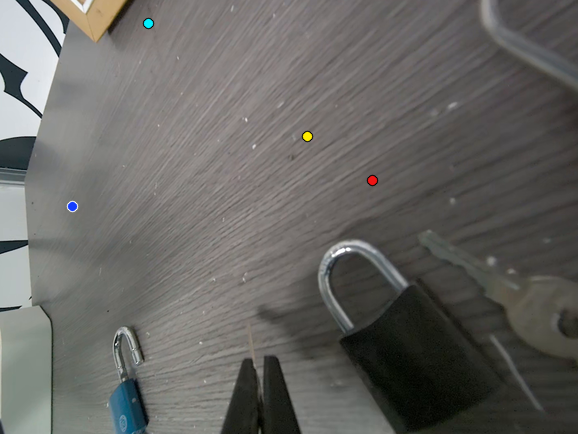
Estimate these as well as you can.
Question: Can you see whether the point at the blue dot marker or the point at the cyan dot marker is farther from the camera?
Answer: the point at the blue dot marker

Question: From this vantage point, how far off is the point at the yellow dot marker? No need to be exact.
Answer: 4 inches

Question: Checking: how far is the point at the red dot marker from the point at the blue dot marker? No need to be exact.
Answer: 15 inches

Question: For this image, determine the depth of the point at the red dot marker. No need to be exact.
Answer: 4 inches

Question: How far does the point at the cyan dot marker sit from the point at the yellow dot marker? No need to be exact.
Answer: 7 inches

